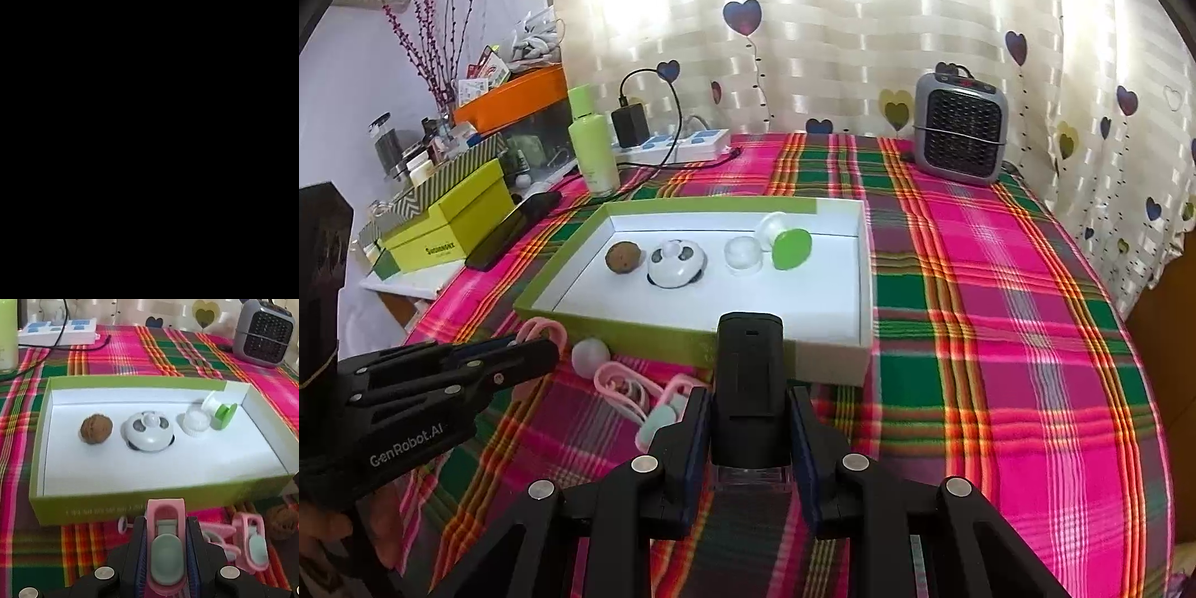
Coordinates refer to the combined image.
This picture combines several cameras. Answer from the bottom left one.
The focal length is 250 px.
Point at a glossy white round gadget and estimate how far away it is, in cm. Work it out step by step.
Position in the image: (149, 431)
Opposite edges: (147, 410), (147, 452)
Size in the image = 452 - 410 = 42 px
Real size ~ 3.9 cm
Depth = focal length * real size / size in the image = 250 * 3.9 / 42 = 23.2 cm
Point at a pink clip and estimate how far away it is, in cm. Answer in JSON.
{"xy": [166, 542], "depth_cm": 10.7}
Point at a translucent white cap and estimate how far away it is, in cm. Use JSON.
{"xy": [196, 421], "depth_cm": 24.4}
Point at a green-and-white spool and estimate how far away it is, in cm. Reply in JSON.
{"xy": [220, 412], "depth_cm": 25.8}
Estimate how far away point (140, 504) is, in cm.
16.2
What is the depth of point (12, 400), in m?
0.243
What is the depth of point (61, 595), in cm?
7.0
